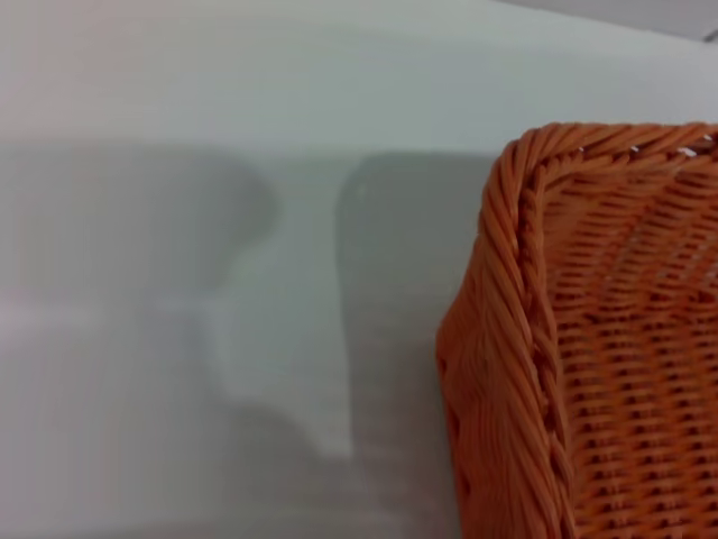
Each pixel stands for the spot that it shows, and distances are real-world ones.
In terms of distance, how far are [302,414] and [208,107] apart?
0.123 meters

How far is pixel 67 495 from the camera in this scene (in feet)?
0.680

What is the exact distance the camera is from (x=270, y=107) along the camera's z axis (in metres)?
0.277

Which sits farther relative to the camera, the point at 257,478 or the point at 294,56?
the point at 294,56

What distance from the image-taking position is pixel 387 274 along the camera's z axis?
272 mm

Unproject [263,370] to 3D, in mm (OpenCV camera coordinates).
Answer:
(-31, 34, 241)

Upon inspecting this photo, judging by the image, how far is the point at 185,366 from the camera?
0.760 ft

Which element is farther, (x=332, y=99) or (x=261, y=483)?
(x=332, y=99)

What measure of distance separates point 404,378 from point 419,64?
5.74 inches

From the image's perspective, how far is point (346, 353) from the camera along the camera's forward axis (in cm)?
25.4

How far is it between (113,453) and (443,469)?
0.115m

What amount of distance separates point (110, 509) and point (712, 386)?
0.239m

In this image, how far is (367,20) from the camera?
0.309m

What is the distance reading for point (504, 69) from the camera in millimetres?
332

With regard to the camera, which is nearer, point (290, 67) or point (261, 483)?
point (261, 483)

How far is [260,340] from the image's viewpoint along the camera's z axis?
0.244m

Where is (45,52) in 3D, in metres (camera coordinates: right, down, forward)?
(-0.110, -0.080, 0.249)

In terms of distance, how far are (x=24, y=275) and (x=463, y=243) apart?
0.552 feet

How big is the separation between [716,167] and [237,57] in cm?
18.5

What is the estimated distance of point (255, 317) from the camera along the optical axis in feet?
0.807

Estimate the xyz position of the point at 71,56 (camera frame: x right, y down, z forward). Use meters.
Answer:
(-0.102, -0.079, 0.252)
